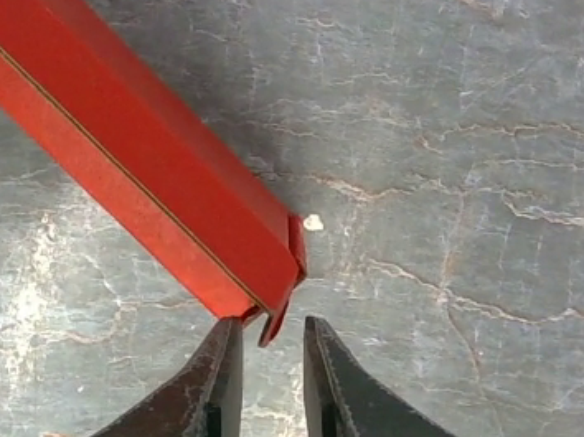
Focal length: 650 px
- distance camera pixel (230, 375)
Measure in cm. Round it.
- 11 cm, roughly.
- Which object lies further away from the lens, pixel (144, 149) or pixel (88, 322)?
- Pixel (88, 322) is the farther one.
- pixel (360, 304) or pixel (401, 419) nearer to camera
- Going with pixel (401, 419).
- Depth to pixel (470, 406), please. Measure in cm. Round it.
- Around 25 cm.
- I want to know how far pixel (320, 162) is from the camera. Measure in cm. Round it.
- Somewhere near 24 cm.
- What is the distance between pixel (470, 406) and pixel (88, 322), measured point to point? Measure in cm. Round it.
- About 15 cm apart.
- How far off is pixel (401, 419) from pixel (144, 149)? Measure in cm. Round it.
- Around 9 cm, point to point.
